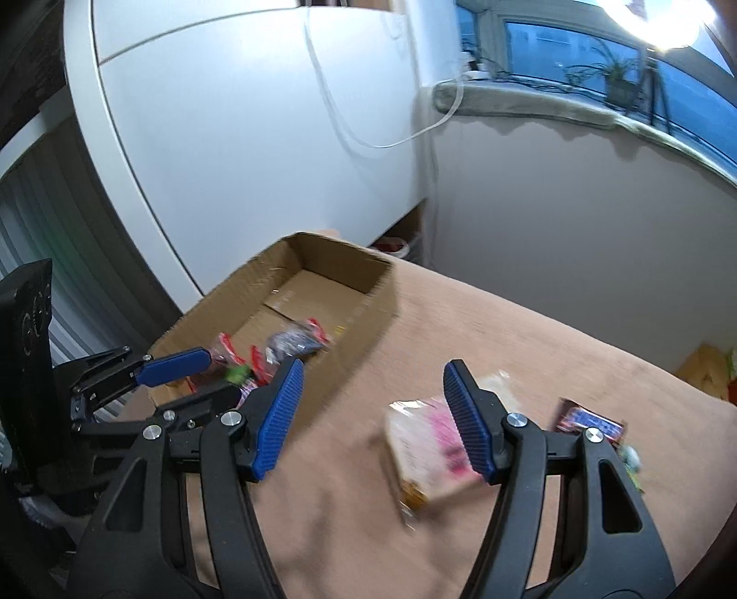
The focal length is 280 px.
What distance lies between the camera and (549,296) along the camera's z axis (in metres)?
0.686

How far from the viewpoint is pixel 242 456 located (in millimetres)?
62

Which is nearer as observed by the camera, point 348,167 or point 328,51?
point 328,51

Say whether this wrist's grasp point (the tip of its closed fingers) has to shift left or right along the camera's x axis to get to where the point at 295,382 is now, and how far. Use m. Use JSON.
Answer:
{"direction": "left", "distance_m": 0.031}

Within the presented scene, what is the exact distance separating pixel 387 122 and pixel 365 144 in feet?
0.284

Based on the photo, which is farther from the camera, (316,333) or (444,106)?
(444,106)

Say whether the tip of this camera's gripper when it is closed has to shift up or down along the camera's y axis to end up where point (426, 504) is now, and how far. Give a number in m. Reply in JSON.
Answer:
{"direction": "down", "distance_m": 0.102}

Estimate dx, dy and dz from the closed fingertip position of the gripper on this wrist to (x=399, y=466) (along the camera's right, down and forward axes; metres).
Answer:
(0.019, 0.084, 0.041)

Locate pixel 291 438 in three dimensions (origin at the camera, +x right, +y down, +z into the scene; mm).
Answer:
(-71, 129, 223)

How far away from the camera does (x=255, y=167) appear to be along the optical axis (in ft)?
1.161

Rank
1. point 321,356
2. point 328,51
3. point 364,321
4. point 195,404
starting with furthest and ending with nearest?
point 328,51, point 364,321, point 321,356, point 195,404

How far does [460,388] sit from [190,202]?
36.6 cm

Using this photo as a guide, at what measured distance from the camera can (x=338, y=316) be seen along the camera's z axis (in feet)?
1.037

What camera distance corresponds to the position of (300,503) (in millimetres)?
179

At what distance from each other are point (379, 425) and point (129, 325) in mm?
464

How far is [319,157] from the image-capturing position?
43.6cm

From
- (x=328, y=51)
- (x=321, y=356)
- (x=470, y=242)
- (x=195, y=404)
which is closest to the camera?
(x=195, y=404)

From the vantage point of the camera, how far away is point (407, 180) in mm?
665

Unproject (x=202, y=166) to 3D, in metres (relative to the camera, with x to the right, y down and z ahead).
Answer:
(-0.216, -0.163, 0.292)

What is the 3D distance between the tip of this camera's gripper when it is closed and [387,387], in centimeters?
13.1

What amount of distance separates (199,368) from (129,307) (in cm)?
35.8

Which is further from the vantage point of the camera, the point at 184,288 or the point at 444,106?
the point at 444,106

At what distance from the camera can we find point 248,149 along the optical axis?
1.095ft

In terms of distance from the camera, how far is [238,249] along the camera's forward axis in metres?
0.386

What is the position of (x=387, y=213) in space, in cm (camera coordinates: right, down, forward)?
(3.9, -18.6, 64.8)

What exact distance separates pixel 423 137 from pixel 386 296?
0.539 metres

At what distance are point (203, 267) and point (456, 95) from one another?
1.988 ft
